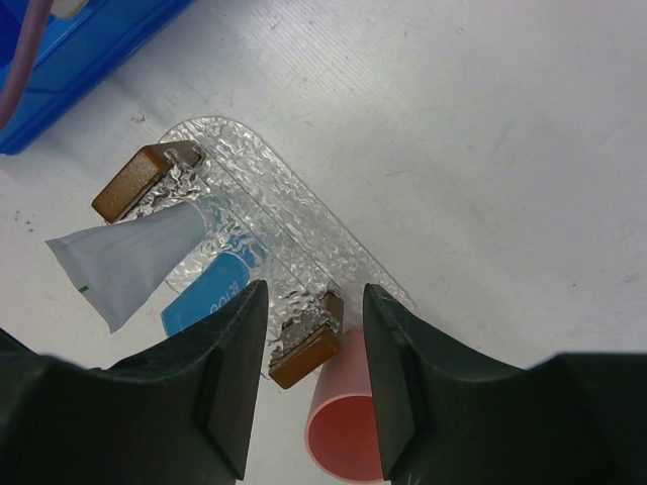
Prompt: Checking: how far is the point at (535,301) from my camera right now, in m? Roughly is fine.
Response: about 0.35 metres

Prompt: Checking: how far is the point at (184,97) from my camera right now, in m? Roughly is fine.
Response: about 0.32 metres

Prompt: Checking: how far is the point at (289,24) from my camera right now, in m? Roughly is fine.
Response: about 0.30 metres

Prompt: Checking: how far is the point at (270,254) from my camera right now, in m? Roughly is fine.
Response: about 0.35 metres

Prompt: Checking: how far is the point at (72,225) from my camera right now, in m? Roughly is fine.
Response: about 0.36 metres

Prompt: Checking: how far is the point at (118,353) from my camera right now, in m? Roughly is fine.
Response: about 0.40 metres

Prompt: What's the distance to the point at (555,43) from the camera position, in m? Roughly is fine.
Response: about 0.29 metres

